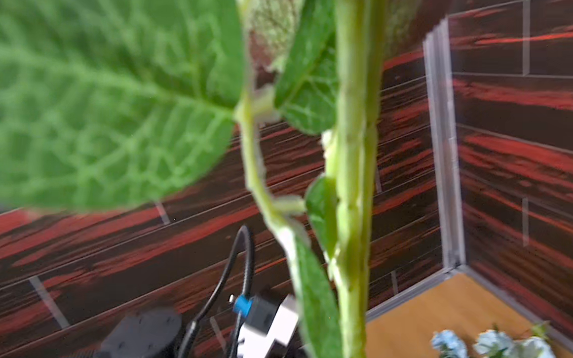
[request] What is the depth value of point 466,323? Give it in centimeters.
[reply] 71
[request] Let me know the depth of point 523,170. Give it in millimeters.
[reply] 602
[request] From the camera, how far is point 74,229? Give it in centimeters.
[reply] 68
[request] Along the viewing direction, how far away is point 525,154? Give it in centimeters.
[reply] 59
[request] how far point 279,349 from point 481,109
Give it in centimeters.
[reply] 62
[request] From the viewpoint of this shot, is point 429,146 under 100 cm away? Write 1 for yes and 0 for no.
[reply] 1
